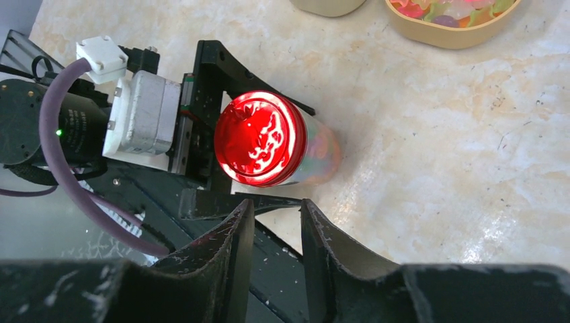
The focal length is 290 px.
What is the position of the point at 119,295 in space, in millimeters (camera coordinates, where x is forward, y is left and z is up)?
(31, 18, -14)

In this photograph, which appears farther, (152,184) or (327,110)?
(152,184)

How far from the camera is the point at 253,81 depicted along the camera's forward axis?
255mm

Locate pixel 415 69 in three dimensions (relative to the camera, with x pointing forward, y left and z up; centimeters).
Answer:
(26.5, -11.9, 8.6)

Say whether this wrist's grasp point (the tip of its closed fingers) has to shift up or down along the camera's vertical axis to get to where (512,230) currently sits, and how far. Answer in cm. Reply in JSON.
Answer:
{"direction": "down", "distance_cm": 3.2}

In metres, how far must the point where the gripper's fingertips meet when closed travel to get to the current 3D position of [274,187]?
0.165

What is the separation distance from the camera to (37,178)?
0.203m

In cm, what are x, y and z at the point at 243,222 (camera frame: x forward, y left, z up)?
(10.8, 1.5, -2.2)

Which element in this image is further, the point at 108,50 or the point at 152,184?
the point at 152,184

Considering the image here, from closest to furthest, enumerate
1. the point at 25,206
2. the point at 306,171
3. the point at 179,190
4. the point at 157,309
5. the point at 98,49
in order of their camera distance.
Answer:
1. the point at 157,309
2. the point at 98,49
3. the point at 306,171
4. the point at 179,190
5. the point at 25,206

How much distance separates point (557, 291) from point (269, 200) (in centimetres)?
22.6

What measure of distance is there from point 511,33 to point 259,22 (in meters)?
0.245

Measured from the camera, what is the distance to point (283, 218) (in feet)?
1.008

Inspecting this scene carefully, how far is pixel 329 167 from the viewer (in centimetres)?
25.6

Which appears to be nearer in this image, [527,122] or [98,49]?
[98,49]

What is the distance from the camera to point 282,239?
0.306m

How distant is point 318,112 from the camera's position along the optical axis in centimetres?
30.0

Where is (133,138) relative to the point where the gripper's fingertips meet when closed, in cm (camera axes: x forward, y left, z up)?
(0.9, 7.9, 3.4)

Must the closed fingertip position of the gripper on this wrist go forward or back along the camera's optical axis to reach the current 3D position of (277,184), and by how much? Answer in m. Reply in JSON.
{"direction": "forward", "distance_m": 0.042}

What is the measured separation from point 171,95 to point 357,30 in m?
0.205

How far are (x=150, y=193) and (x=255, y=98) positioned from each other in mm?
262

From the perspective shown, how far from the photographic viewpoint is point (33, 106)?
178mm

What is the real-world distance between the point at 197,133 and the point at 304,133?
10.1cm

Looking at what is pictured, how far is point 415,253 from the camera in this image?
0.255 m

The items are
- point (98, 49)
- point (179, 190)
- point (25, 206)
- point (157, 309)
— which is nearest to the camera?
point (157, 309)

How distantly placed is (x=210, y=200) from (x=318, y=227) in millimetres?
131

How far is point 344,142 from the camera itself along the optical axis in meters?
0.287
